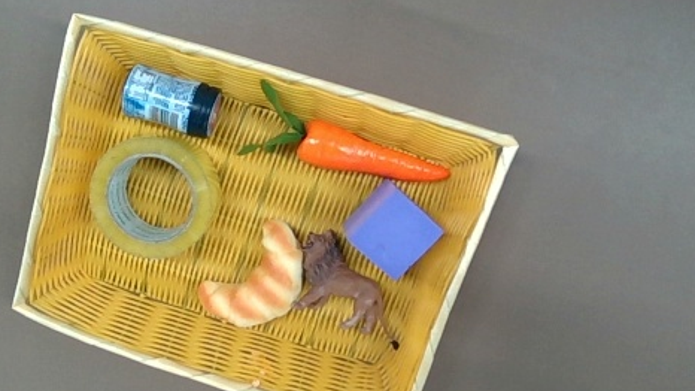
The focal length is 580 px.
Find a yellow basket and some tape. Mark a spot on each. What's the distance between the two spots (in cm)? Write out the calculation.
Yellow basket: pixel (129, 305), depth ≈ 53.7 cm
Tape: pixel (118, 221), depth ≈ 52.9 cm
Difference across the image ≈ 7.8 cm
Depth difference = 53.7 - 52.9 = 0.8 cm
Distance = √(difference across the image² + depth difference²) = √(7.8² + 0.8²) = 7.8 cm
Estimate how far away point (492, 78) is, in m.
0.536
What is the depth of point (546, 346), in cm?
58.3
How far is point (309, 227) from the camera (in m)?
0.566
